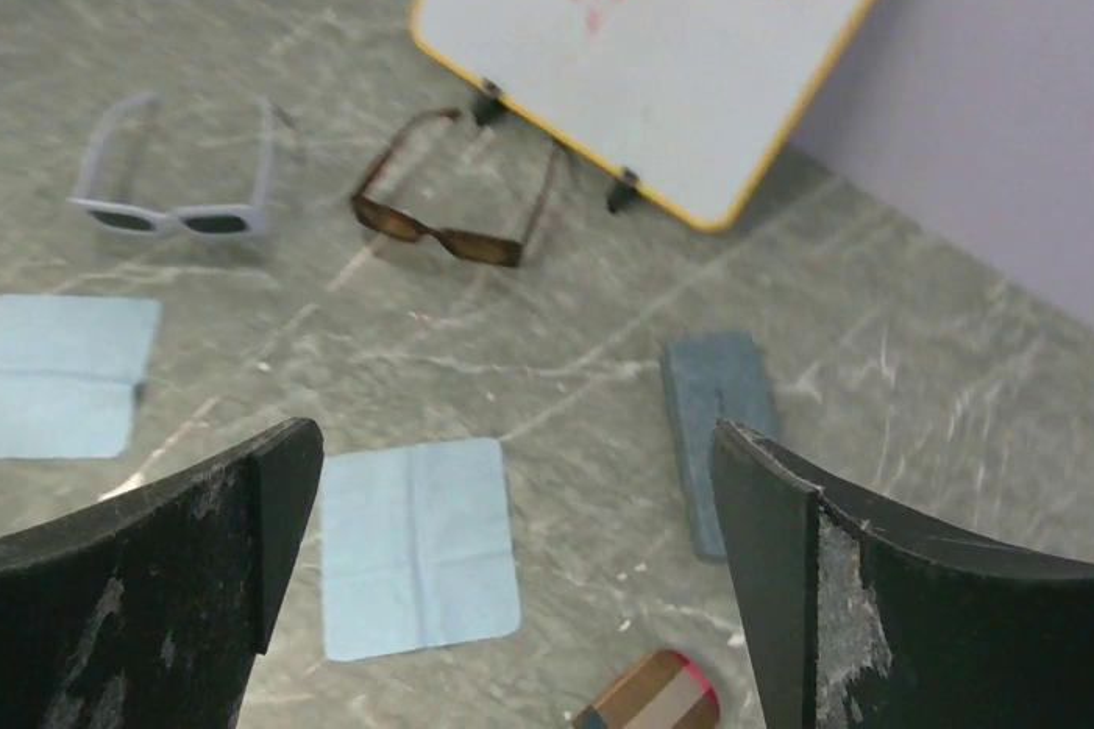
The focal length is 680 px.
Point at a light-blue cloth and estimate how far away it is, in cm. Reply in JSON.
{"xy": [419, 579], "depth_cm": 46.5}
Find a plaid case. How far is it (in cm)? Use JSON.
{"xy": [657, 696], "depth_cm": 41.0}
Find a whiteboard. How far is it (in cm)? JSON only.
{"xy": [662, 72], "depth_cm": 52.6}
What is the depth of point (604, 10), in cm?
53.2
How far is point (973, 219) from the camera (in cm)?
55.9
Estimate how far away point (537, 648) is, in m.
0.45
